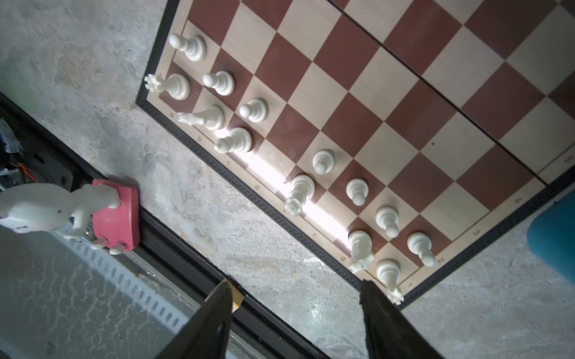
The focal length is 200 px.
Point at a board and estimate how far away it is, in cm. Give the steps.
Location: (356, 100)
Endpoints: (163, 17), (526, 215)
Size in the image = √((526 - 163)² + (215 - 17)²) = 413 px
Physical size ≈ 28.8 cm
Depth = focal length · physical size / size in the image = 200 · 28.8 / 413 = 13.9 cm
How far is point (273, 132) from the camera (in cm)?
15.7
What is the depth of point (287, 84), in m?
0.145
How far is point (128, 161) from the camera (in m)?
0.213
